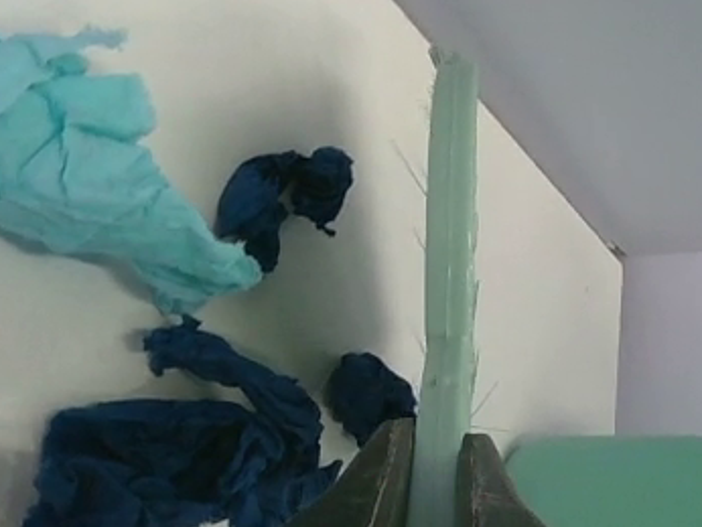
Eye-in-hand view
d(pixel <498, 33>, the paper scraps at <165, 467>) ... 10.6 in
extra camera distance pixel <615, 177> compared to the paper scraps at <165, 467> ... 13.0 in
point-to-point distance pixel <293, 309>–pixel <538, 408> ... 9.6 in
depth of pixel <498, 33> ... 15.1 in
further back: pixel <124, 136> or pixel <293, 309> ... pixel <293, 309>
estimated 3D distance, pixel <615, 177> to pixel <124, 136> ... 16.0 in
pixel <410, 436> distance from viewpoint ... 5.0 in
